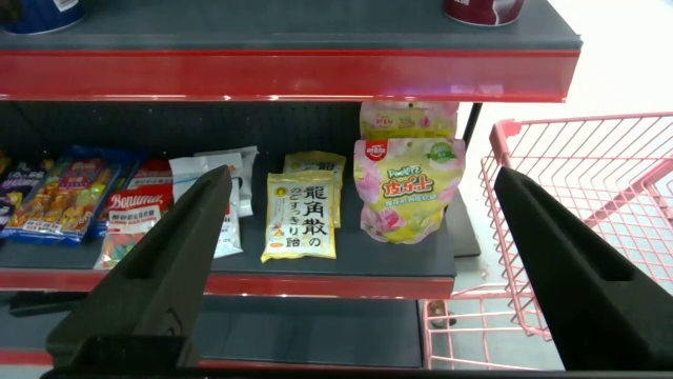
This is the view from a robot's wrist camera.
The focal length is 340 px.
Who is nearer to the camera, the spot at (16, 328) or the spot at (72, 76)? The spot at (72, 76)
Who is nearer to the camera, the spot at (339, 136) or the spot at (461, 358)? The spot at (339, 136)
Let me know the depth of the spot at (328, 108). 69 cm
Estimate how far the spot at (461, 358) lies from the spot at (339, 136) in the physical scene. 70 cm
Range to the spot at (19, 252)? 64 cm
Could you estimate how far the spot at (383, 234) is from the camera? 61 cm
